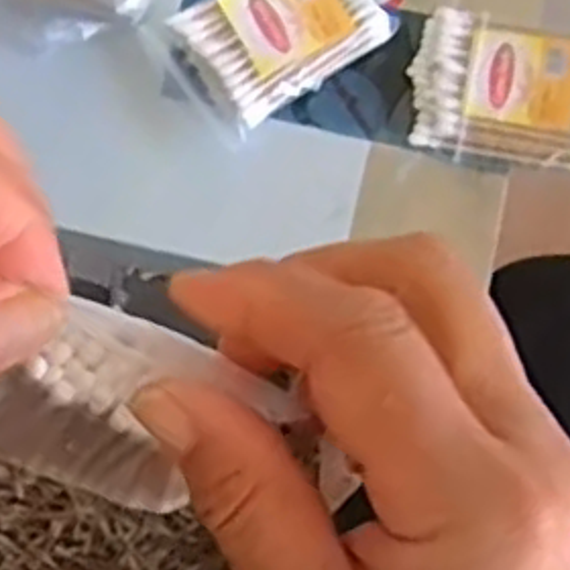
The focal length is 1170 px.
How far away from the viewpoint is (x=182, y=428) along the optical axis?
0.723 feet

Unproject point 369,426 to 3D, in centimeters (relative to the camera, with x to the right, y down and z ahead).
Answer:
(1.4, 2.4, 20.1)

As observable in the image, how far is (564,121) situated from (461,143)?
0.041m

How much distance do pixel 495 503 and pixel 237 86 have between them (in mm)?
296

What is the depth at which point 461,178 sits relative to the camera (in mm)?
472

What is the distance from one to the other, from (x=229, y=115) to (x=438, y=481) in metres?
0.290

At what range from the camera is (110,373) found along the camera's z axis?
0.235 meters

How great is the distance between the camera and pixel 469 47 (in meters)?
0.475

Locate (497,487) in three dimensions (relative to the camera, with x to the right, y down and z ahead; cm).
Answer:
(3.5, 3.3, 19.4)

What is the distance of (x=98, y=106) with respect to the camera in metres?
0.489

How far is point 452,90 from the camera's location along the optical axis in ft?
1.548

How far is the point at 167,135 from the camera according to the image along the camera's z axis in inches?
19.17

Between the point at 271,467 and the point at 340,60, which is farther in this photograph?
the point at 340,60

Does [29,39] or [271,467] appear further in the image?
[29,39]

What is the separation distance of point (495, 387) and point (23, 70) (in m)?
0.326

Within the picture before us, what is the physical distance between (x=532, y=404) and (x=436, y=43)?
28.9 cm

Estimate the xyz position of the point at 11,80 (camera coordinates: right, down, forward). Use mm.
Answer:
(-115, -86, 488)

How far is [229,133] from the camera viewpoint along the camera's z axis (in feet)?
1.528

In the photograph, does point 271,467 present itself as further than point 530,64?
No

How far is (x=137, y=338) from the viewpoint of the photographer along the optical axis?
0.239 meters

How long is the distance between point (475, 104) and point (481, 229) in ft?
0.162
